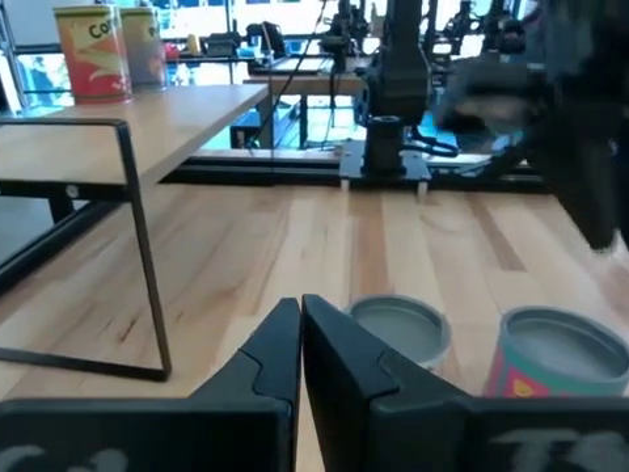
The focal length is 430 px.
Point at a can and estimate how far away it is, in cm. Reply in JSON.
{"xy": [87, 24], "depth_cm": 43.7}
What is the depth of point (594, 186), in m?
0.231
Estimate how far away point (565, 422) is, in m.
0.036
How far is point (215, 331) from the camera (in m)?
0.353
